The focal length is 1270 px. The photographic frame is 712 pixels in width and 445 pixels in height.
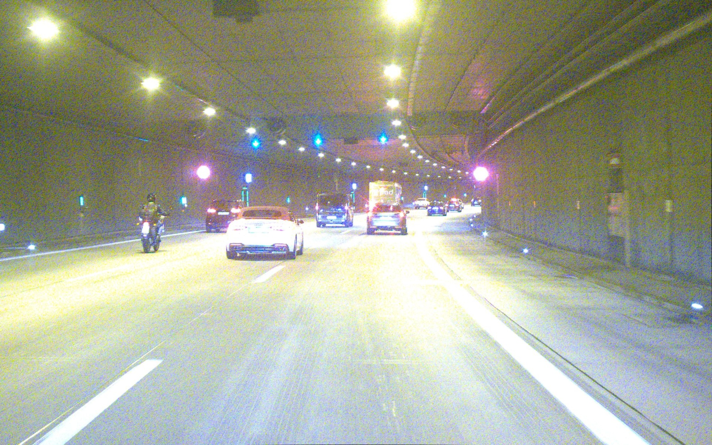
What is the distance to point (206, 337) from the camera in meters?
14.1

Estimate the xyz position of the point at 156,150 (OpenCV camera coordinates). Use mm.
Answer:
(-8970, -3066, 57739)

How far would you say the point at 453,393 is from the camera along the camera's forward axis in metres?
10.2

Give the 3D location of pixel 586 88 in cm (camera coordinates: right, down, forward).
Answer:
(544, -299, 2963)

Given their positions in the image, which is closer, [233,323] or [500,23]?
[233,323]

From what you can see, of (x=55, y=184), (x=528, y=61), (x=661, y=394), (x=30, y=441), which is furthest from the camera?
(x=55, y=184)

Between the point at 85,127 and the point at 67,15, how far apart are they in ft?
77.8

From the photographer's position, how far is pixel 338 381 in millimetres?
10944

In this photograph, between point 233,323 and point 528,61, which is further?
point 528,61

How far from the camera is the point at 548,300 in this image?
2000cm

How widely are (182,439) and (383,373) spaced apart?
10.7ft

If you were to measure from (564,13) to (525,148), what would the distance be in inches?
950

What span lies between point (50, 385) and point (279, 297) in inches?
383

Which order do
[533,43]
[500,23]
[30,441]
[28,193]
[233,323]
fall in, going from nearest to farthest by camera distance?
[30,441]
[233,323]
[500,23]
[533,43]
[28,193]

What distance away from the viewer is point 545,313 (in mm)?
17662

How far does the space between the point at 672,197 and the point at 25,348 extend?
13.3 metres

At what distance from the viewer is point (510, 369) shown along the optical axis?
11774 millimetres

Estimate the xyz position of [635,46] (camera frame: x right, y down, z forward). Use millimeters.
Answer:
(5370, -3255, 24234)

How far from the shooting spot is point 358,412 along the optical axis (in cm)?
930

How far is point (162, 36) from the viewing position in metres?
26.7

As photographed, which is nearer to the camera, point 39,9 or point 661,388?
point 661,388

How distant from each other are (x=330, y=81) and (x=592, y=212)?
1018 cm

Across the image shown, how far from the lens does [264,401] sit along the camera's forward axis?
9702mm
